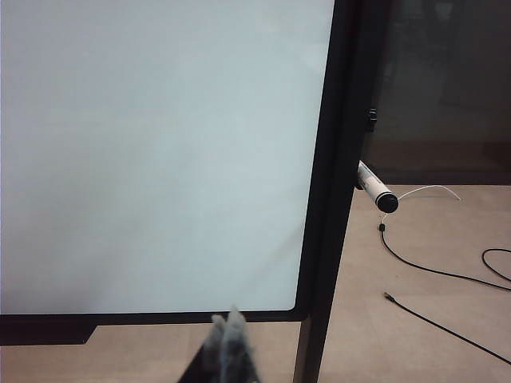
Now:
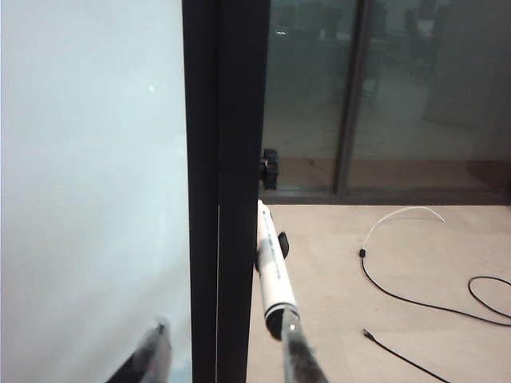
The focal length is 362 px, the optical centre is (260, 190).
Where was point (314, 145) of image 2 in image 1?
hidden
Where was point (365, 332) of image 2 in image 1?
[386, 295]
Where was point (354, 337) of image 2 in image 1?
[376, 298]
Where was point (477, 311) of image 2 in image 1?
[491, 279]
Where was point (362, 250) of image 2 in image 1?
[381, 225]
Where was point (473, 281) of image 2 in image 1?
[486, 253]
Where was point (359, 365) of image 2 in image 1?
[382, 322]
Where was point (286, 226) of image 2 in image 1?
hidden
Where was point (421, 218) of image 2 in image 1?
[438, 196]
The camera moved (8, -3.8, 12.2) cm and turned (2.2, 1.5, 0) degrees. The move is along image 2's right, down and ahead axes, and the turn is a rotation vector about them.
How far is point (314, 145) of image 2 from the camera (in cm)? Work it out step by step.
Same point in image 1: hidden, so can't triangulate
Estimated depth ≈ 193.5 cm
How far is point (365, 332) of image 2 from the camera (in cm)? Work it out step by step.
Same point in image 1: (386, 295)
Lens distortion: small
Without the rotation = (386, 295) rotated by (-2.2, -1.5, 0) degrees = (377, 309)
Shift in y = 309 - 332 = -23 px
Pixels from centre = 309 - 190 = 119 px
Depth = (focal length × move down - pixels from centre × move ahead) / shift = (362 × (-3.8) - 119 × 12.2) / (-23) = (-1375.6 - 1451.8) / (-23) = -2827.4 / (-23) = 122.9 cm
